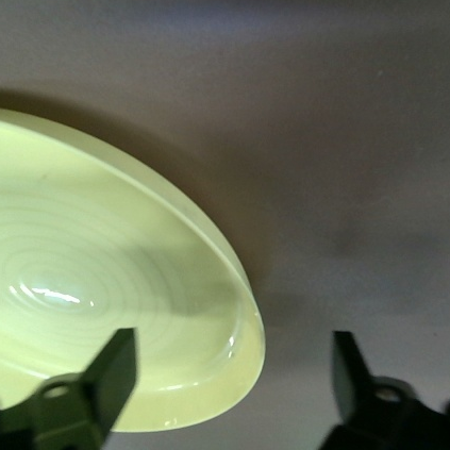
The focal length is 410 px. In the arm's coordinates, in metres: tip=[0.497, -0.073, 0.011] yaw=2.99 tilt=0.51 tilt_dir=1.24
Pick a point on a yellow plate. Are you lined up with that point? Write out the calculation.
Yellow plate: pixel (49, 281)
Where the gripper would land: (240, 327)
Error right in the image: about -0.081 m
Error up in the image: about 0.015 m
Image right, in the arm's axes = (cos(yaw), sin(yaw)) = (cos(2.99), sin(2.99)) = (-0.989, 0.151)
Image up, in the arm's axes = (-sin(yaw), cos(yaw)) = (-0.151, -0.989)
Move = error right * image right + error up * image up = -0.081 * (-0.989, 0.151) + 0.015 * (-0.151, -0.989) = (0.078, -0.027) m
Goal = tip + move = (0.497, -0.073) + (0.078, -0.027) = (0.575, -0.100) m
Length of the move = sqrt(0.078^2 + (-0.027)^2) = 0.083 m
Lined up (within 0.02 m)? 0.083 >= 0.02, so no
